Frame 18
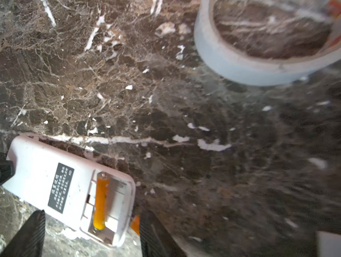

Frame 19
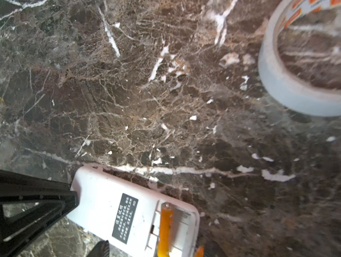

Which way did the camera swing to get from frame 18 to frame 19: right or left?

left

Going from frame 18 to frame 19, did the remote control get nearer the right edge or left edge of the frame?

right edge

